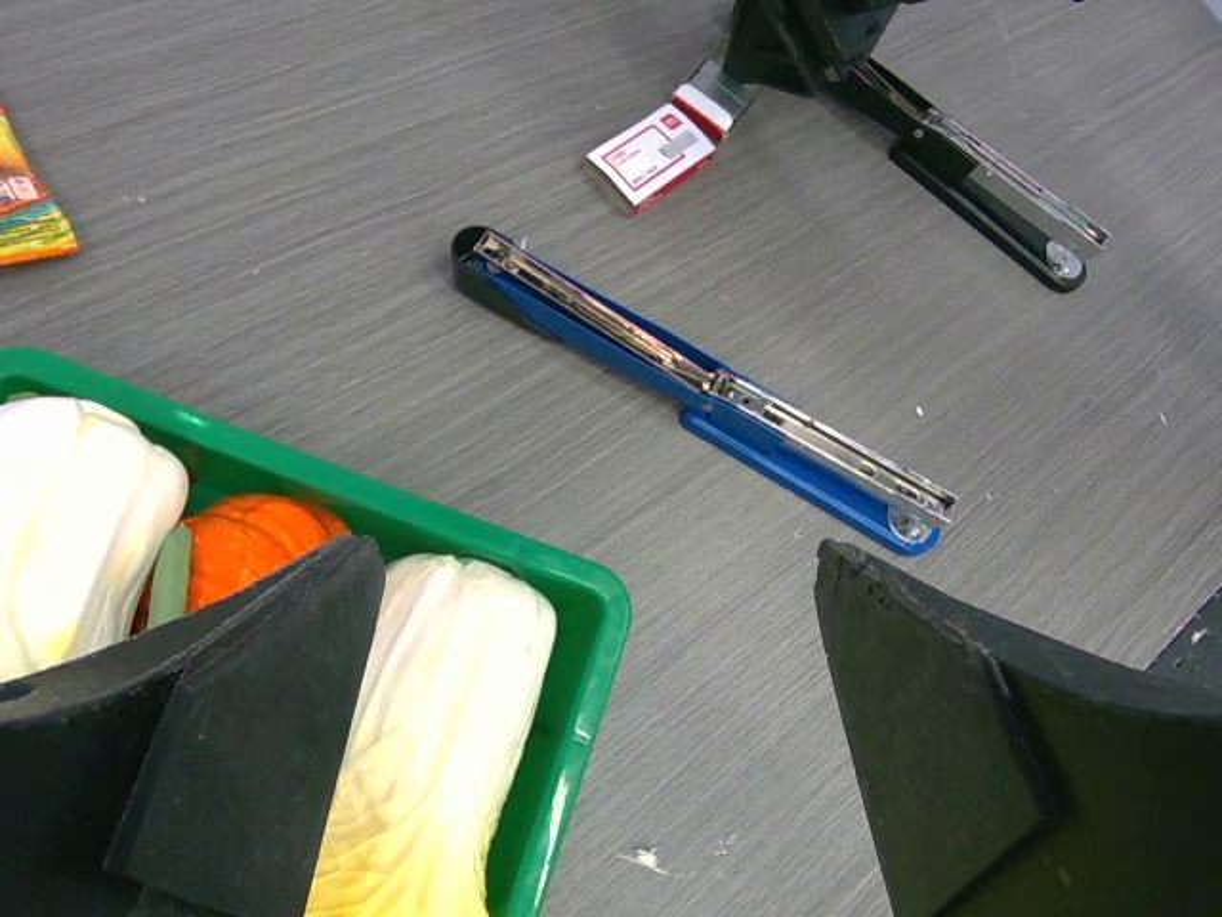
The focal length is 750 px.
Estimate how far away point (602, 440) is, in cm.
36.9
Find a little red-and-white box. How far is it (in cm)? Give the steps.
Position in the image: (646, 161)
Endpoints: (630, 128), (673, 189)
Apparent span = √((673 − 630)² + (189 − 128)²) = 75 px
Real span ≈ 4.2 cm
Depth = focal length × real span ÷ apparent span = 750 × 4.2 ÷ 75 = 42.0 cm
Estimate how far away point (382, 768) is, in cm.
23.1
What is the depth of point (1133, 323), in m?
0.50
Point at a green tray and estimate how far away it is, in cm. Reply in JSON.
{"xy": [226, 459], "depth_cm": 26.5}
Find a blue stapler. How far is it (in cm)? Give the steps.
Position in the image: (753, 425)
Endpoints: (451, 250), (939, 531)
Apparent span = √((939 − 451)² + (531 − 250)²) = 563 px
Real span ≈ 28.5 cm
Depth = focal length × real span ÷ apparent span = 750 × 28.5 ÷ 563 = 38.0 cm
